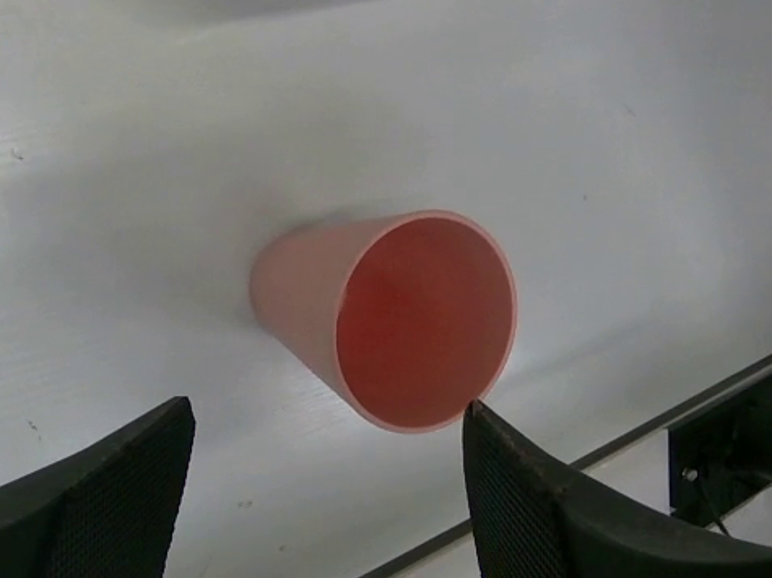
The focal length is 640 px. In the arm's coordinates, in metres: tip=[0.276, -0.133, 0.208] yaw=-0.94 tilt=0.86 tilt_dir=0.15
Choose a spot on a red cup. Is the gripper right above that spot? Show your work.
Red cup: pixel (394, 307)
Where the gripper would land: (155, 318)
Offset right in the image ≈ 0.110 m
Offset up in the image ≈ 0.005 m
Image right, in the arm's axes = (cos(yaw), sin(yaw)) = (cos(-0.94), sin(-0.94)) = (0.590, -0.808)
Image up, in the arm's axes = (-sin(yaw), cos(yaw)) = (0.808, 0.590)
Move = offset right × image right + offset up × image up = 0.110 × (0.590, -0.808) + 0.005 × (0.808, 0.590) = (0.069, -0.086) m
Goal = tip + move = (0.276, -0.133) + (0.069, -0.086) = (0.345, -0.219) m
Length of the move = √(0.069² + (-0.086)²) = 0.110 m
Lined up (within 0.02 m)? 0.110 ≥ 0.02, so no
